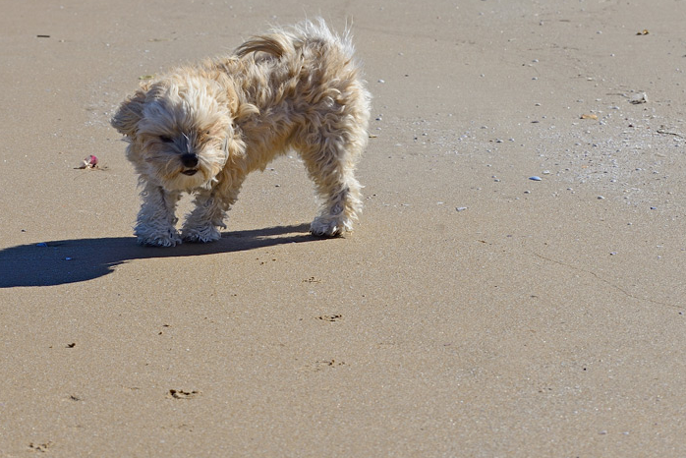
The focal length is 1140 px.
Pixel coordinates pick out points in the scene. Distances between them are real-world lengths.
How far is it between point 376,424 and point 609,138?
3.99 meters

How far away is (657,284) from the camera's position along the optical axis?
5396 millimetres

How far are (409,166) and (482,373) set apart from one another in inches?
111

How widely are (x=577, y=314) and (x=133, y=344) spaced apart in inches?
77.0

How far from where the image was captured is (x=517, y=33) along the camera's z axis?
10.1 metres

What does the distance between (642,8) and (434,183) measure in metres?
4.85

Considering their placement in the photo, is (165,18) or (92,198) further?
(165,18)

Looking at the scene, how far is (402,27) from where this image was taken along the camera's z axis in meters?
10.4

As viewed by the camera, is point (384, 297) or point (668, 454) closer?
point (668, 454)

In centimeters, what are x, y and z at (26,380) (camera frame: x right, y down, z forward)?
(-124, 60, 444)

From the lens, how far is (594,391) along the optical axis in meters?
4.42

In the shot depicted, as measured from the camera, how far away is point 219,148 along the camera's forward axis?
5.41m

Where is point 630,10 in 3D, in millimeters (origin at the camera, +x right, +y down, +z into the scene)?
(2708, -2061, 10705)

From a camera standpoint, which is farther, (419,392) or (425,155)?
(425,155)

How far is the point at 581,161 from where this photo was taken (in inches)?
282

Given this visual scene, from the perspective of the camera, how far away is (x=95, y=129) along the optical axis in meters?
7.72

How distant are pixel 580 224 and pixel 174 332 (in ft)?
7.96

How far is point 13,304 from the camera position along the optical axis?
511 centimetres

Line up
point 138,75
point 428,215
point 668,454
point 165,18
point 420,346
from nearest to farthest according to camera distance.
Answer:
point 668,454 < point 420,346 < point 428,215 < point 138,75 < point 165,18

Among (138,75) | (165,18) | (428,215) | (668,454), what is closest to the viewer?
(668,454)

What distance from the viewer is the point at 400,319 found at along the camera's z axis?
5065mm

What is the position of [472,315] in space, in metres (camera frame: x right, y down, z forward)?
(0.58, 0.39, 5.09)

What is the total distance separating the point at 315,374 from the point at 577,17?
6.88 metres
